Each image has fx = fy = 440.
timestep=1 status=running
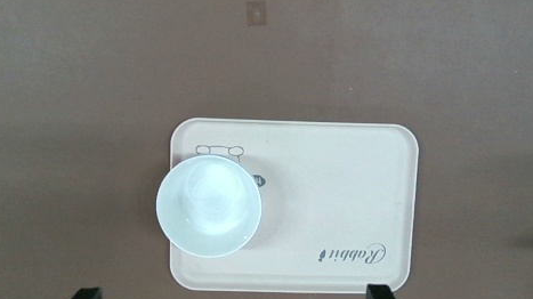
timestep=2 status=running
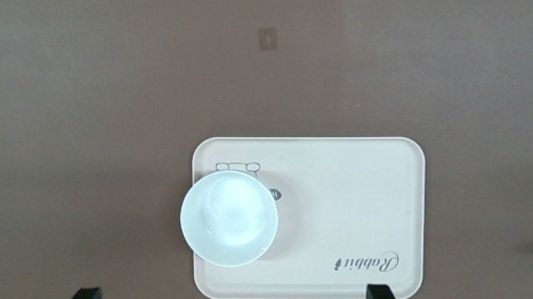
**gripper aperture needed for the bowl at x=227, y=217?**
12.0 centimeters

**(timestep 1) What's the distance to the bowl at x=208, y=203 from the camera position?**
54.3 centimeters

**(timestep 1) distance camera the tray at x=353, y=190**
56.0 centimeters

